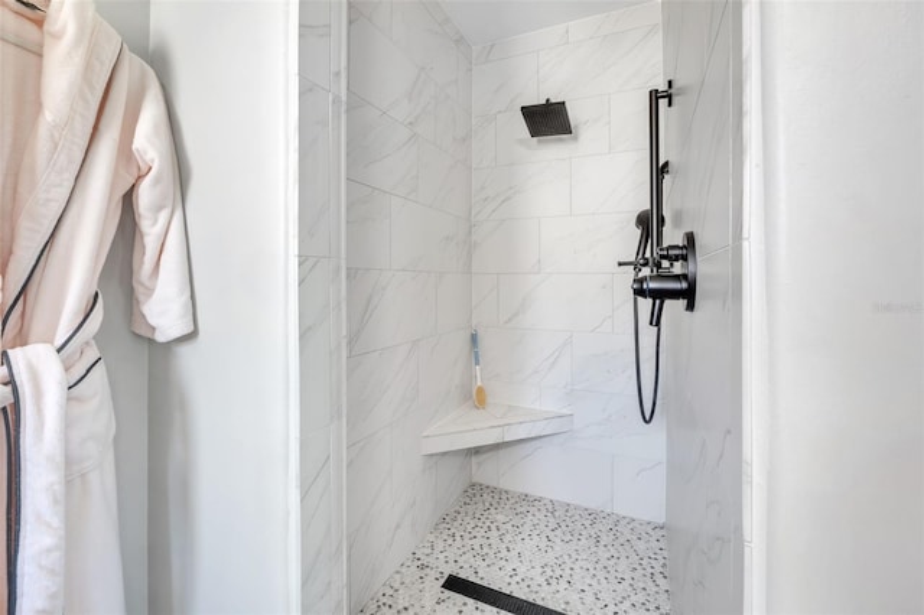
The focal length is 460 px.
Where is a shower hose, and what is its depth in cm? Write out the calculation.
Location: (638, 368)
Edges: (637, 298), (650, 423)
Span in the image = √((650 - 637)² + (423 - 298)²) = 126 px
Physical span ≈ 42.2 cm
Depth = focal length · physical span / span in the image = 460 · 42.2 / 126 = 154.1 cm
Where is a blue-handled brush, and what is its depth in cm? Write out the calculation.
Location: (478, 386)
Edges: (474, 329), (481, 407)
Span in the image = √((481 - 474)² + (407 - 329)²) = 78 px
Physical span ≈ 29.1 cm
Depth = focal length · physical span / span in the image = 460 · 29.1 / 78 = 171.6 cm
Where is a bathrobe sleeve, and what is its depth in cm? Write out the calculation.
Location: (158, 223)
Edges: (143, 64), (163, 341)
Span in the image = √((163 - 143)² + (341 - 64)²) = 278 px
Physical span ≈ 51.3 cm
Depth = focal length · physical span / span in the image = 460 · 51.3 / 278 = 84.9 cm
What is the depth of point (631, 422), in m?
1.566
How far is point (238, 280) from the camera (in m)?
0.846
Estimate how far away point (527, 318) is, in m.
1.712
